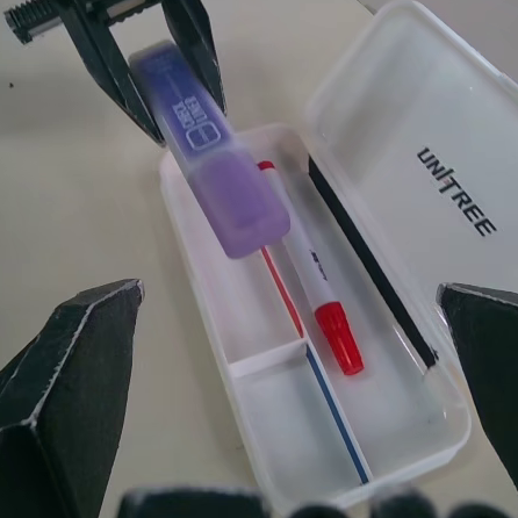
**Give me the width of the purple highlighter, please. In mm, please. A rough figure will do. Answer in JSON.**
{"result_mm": 23}

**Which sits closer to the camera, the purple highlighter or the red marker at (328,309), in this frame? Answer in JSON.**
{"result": "purple highlighter"}

